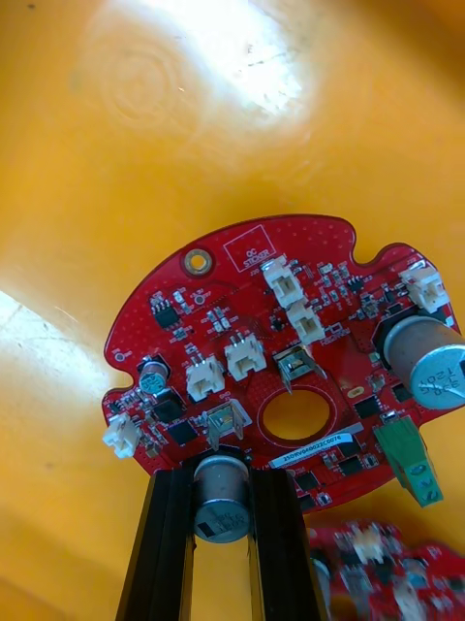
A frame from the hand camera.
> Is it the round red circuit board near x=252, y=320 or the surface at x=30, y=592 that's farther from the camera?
The surface at x=30, y=592
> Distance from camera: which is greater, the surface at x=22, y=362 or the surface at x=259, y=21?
The surface at x=22, y=362
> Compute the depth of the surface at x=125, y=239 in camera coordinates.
118 millimeters
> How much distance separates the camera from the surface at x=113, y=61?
103 millimeters
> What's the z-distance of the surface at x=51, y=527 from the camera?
161 millimeters
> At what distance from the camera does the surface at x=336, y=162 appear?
106 millimeters
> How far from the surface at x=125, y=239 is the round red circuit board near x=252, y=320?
48 millimeters
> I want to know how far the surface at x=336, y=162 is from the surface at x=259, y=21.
41 millimeters
